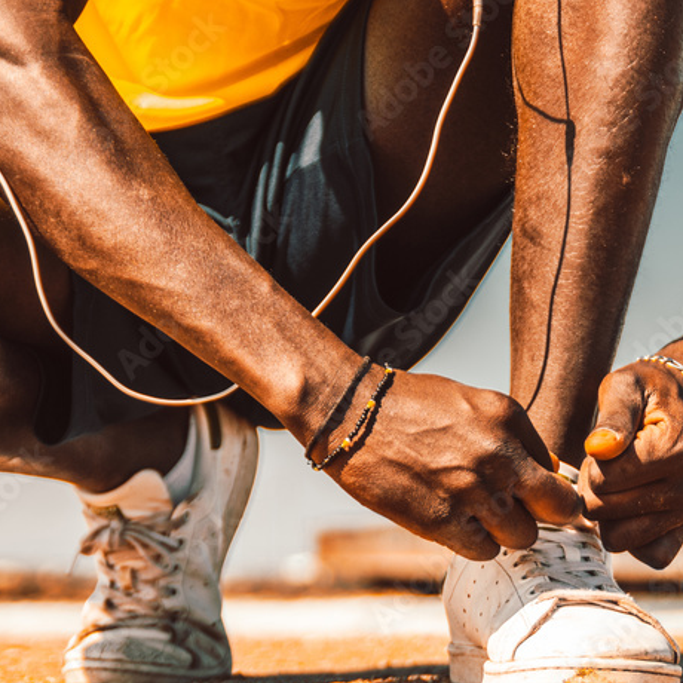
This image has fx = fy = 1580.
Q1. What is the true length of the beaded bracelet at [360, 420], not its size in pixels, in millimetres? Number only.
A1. 56

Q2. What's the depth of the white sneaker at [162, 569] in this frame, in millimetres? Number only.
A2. 1006

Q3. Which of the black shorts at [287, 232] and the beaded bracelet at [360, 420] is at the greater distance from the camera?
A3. black shorts

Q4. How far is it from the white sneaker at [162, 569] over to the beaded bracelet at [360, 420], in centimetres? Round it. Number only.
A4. 33

